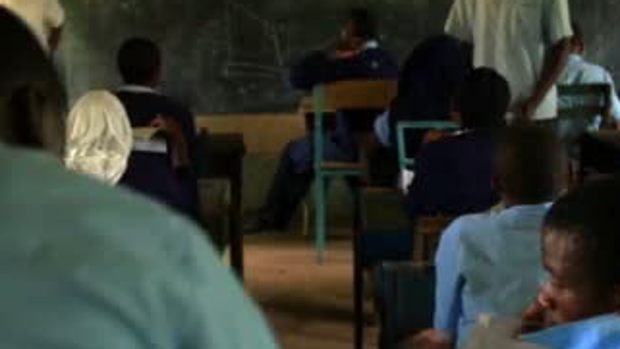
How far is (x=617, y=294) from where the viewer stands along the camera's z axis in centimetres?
132

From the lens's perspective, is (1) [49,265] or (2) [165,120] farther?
(2) [165,120]

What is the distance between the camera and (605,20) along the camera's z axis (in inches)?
265

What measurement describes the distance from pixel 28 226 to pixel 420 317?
6.46 feet

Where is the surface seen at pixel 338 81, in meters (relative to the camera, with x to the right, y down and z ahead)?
(0.14, -0.46, 5.69)

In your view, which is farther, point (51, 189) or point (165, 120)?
point (165, 120)

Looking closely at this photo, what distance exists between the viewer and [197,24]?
6654 mm

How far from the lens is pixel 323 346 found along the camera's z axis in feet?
14.3

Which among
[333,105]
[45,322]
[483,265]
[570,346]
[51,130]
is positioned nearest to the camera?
[45,322]

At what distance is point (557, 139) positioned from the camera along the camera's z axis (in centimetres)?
240

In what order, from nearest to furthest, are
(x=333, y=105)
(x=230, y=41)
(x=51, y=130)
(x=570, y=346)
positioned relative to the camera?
(x=51, y=130) < (x=570, y=346) < (x=333, y=105) < (x=230, y=41)

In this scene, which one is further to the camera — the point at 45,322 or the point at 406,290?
the point at 406,290

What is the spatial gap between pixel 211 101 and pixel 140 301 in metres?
6.03

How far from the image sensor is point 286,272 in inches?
218

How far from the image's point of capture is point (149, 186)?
3.68 metres

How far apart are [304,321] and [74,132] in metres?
1.51

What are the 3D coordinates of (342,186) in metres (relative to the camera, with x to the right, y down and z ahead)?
(0.20, 0.07, 6.87)

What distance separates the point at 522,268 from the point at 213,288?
149 centimetres

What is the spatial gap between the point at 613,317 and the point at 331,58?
192 inches

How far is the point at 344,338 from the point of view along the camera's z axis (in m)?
4.46

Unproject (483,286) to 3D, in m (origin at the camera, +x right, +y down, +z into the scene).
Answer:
(0.34, 0.22, 2.20)

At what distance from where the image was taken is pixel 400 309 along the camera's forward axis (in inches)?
104

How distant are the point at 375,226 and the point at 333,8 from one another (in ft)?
10.9
